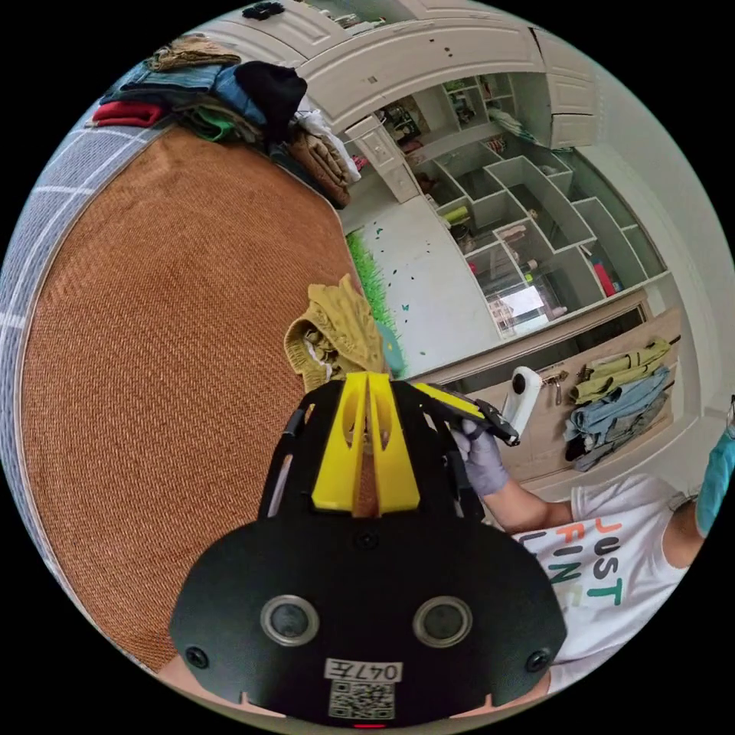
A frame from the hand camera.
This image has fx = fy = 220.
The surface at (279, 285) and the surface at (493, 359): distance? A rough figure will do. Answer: 214 cm
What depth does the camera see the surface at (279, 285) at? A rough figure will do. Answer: 51 cm
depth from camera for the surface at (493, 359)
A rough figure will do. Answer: 203 cm
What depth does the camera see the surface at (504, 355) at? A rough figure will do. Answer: 197 cm
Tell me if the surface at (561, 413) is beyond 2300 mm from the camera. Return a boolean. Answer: False
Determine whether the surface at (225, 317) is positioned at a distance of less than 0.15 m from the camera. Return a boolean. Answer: False
